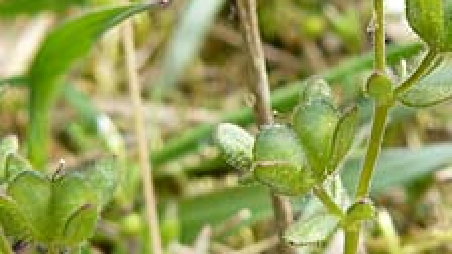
Estimate the green leaf at (63, 61)'s real width, not how big it looks in the image. Reply in plain English. Around 0.4 cm across.
Depth-wise, the plant stem at (368, 164) or the green leaf at (63, 61): which comes first? Reply in plain English. It looks like the plant stem is nearer.
How far from the camera would you say the small plant at (428, 13) is? Reply in plain English. It's about 14.1 cm away.
